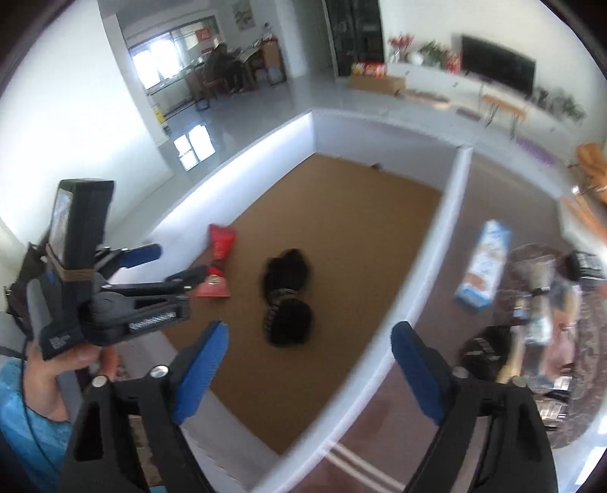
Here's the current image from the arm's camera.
**How far away does the surface at (486, 127) sit from the point where this was shot? I need it in mm.**
Approximately 1501 millimetres

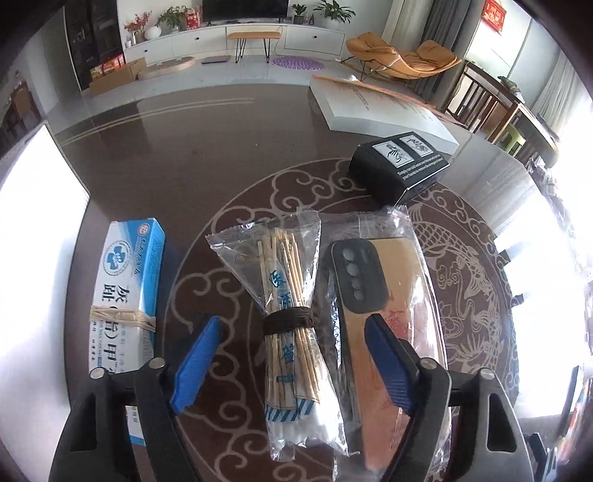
**How far away does the surface at (327, 333) sit from the point where this was shot? I need it in mm.**
Approximately 128 millimetres

